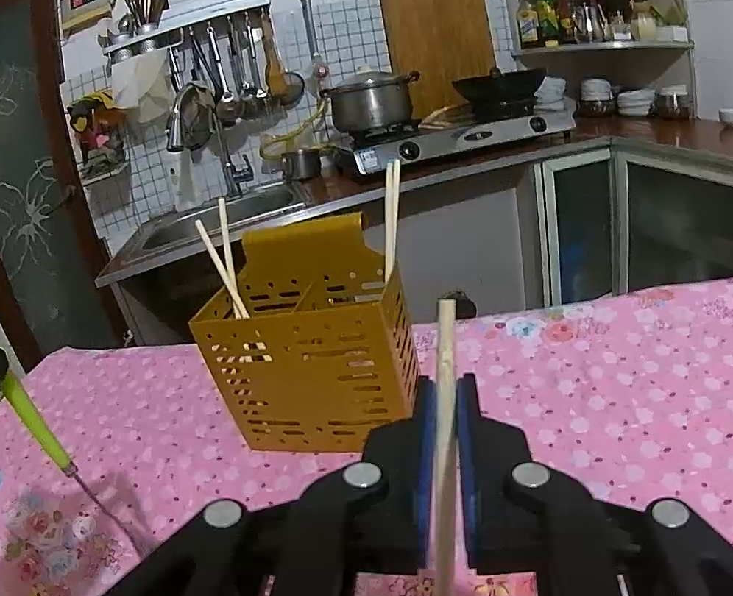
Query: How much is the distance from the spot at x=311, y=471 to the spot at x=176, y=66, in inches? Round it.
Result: 57 in.
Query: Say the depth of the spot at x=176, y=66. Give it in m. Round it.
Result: 1.30 m.
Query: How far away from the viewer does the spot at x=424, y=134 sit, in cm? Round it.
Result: 117 cm.
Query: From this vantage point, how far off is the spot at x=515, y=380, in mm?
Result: 375 mm.
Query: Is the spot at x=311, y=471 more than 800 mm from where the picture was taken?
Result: No.
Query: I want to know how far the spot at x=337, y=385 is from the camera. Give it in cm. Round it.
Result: 32 cm.
